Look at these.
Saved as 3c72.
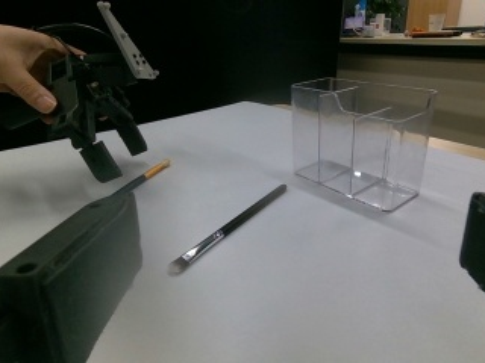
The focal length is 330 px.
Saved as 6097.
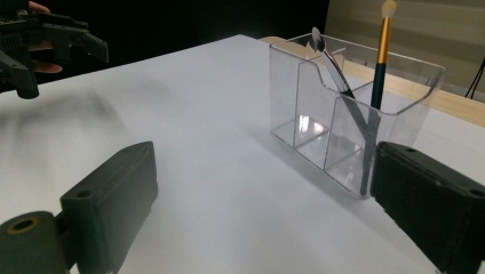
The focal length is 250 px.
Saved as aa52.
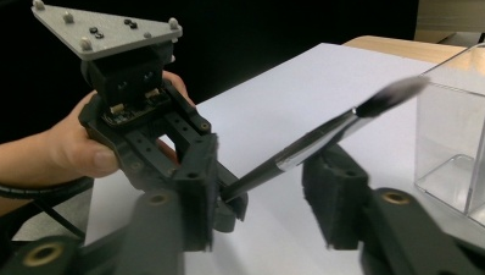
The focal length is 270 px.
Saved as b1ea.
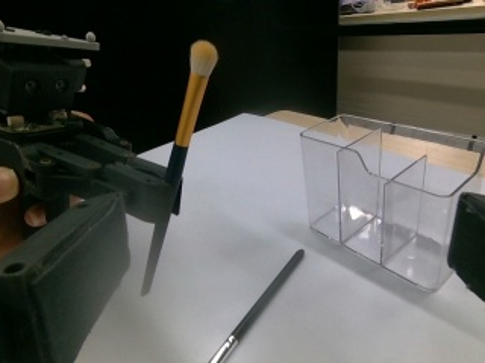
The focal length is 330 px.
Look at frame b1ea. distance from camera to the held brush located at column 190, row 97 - 5.8 inches
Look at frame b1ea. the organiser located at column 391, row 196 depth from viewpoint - 8.9 inches
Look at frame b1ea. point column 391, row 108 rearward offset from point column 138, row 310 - 50.2 inches
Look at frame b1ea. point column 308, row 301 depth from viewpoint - 9.8 inches
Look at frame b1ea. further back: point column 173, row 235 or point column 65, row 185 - point column 173, row 235
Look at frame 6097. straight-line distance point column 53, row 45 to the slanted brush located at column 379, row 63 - 14.6 inches
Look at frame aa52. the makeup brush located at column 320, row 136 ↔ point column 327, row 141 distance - 0.1 inches
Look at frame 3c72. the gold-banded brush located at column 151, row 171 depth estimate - 15.7 inches
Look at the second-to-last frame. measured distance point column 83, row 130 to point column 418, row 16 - 68.1 inches
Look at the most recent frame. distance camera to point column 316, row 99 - 54.6 inches
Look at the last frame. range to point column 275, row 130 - 22.4 inches
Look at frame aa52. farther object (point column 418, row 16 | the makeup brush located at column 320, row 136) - point column 418, row 16
